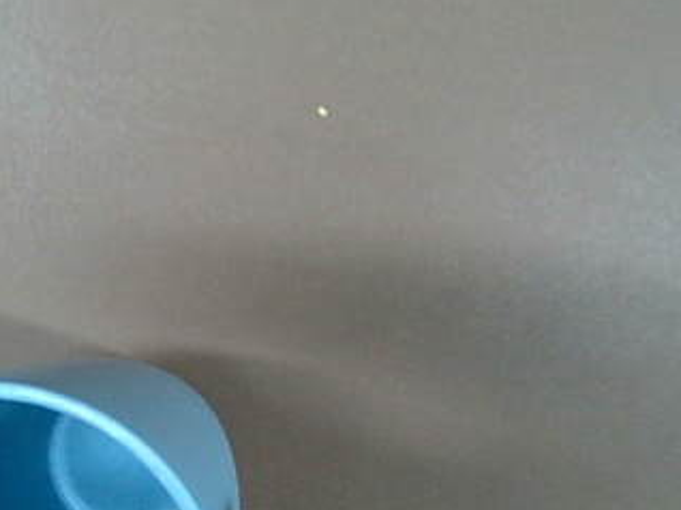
(1) The spot at (551, 95) closer than 100 millimetres to the lens? Write 1 for yes and 0 for no.
Solution: 0
(2) From this vantage point, how far off is the spot at (99, 183)? I need it in millimetres. Just the number.
Solution: 235
(3) what is distance between the spot at (298, 161) and the spot at (41, 423)
I need it in millimetres. Just the number.
Solution: 106
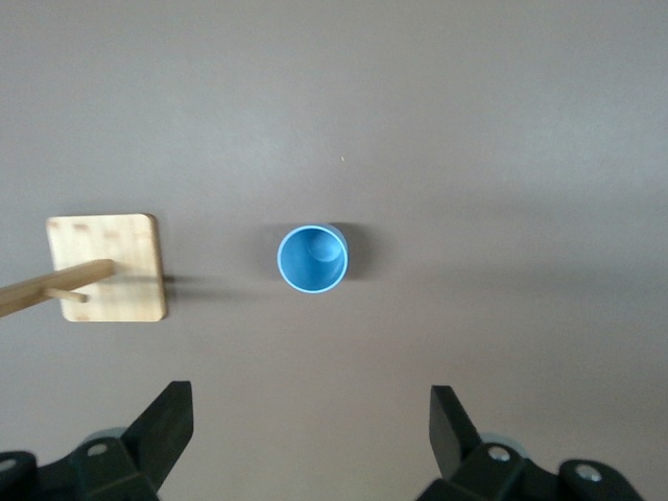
(4) The spot at (229, 469) closer than 1000 millimetres to the lens? Write 1 for yes and 0 for no.
Solution: 1
(5) From this vantage point, how far off is the spot at (636, 156)? I need it in millimetres. Just the number.
Solution: 497
(6) what is distance between the spot at (353, 364) and the spot at (376, 480)
I need it in millimetres. Just the number.
Solution: 195
